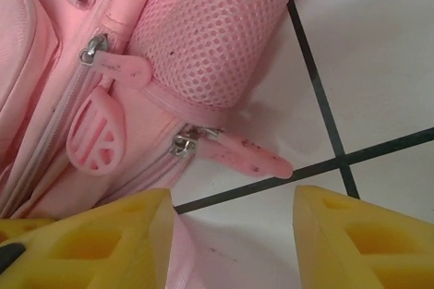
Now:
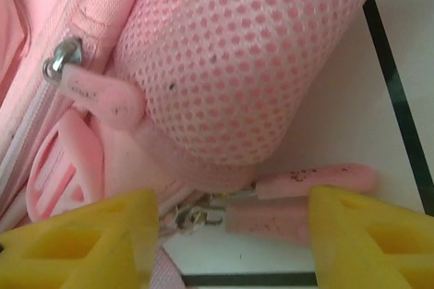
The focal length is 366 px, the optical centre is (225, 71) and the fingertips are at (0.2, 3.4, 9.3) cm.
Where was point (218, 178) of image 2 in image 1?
[201, 115]
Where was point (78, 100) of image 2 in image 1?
[106, 73]
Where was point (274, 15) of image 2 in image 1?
[228, 1]
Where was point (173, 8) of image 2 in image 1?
[169, 10]
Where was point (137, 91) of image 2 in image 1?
[148, 63]
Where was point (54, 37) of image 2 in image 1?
[87, 35]
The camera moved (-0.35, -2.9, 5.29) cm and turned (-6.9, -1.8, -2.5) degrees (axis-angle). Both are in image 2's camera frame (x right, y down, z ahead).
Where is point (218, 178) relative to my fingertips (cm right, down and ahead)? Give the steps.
Match in image 1: (201, 115)
Lens distortion: small
Corrected for the turn = (201, 115) rotated by (6.9, 1.8, 2.5) degrees = (212, 70)
Parallax in y = 70 - 178 = -108 px
Pixels from centre = 70 - 71 = -1 px
Depth = (focal length × move down - pixels from centre × move ahead) / parallax = (366 × (-2.9) - (-1) × 5.29) / (-108) = (-1061.4 - (-5.29)) / (-108) = -1056.11 / (-108) = 9.8 cm
Right of the camera = (x - centre x) × depth / focal length = (218 - 225) × 9.8 / 366 = -0.2 cm
Down from the camera = (y - centre y) × depth / focal length = (178 - 71) × 9.8 / 366 = 2.9 cm
Offset = (right, down, depth) - fingertips = (-0.2, 2.9, 9.8) - (0.2, 3.4, 9.3) = (-0.4, -0.5, 0.5) cm
If I closed now, would that point be between the fingertips? maybe
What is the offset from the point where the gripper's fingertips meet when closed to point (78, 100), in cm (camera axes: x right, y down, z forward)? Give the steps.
Match in image 1: (106, 73)
Lens distortion: small
Corrected for the turn = (106, 73) rotated by (6.9, 1.8, 2.5) degrees = (119, 24)
Parallax in y = 24 - 100 = -76 px
Pixels from centre = 24 - 71 = -47 px
Depth = (focal length × move down - pixels from centre × move ahead) / parallax = (366 × (-2.9) - (-47) × 5.29) / (-76) = (-1061.4 - (-248.63)) / (-76) = -812.77 / (-76) = 10.7 cm
Right of the camera = (x - centre x) × depth / focal length = (78 - 225) × 10.7 / 366 = -4.3 cm
Down from the camera = (y - centre y) × depth / focal length = (100 - 71) × 10.7 / 366 = 0.8 cm
Offset = (right, down, depth) - fingertips = (-4.3, 0.8, 10.7) - (0.2, 3.4, 9.3) = (-4.5, -2.6, 1.4) cm
If I closed now, would that point be between the fingertips? no
